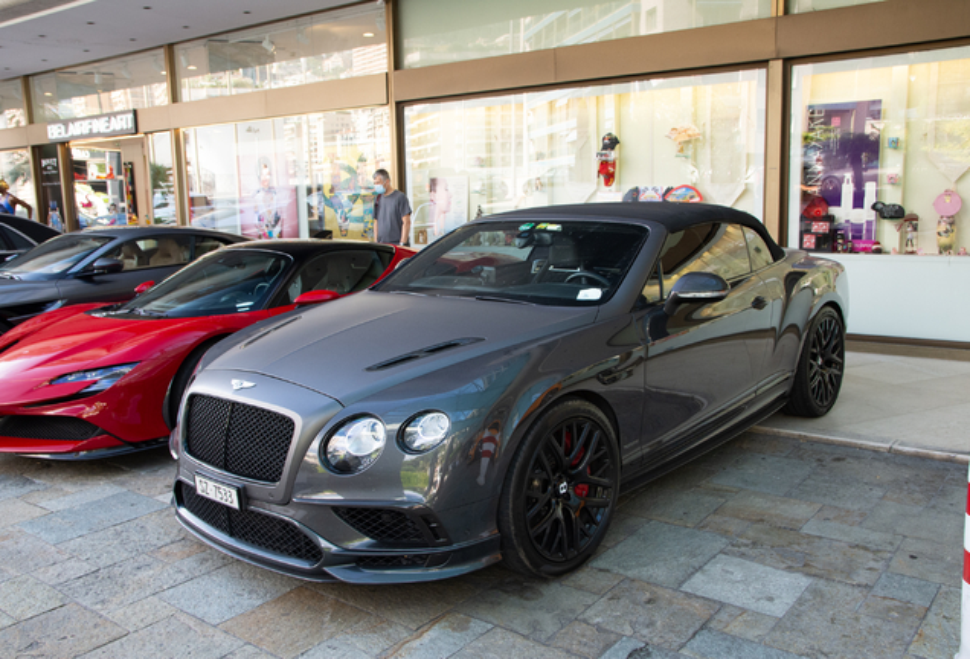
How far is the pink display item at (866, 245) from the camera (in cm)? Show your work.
Edges: (851, 246), (881, 246)
True span ≈ 32.3 cm
Span in pixels = 881 - 851 = 30 px
Focal length ≈ 770 px
Distance = focal length × true span / span in pixels = 770 × 32.3 / 30 = 829.0 cm
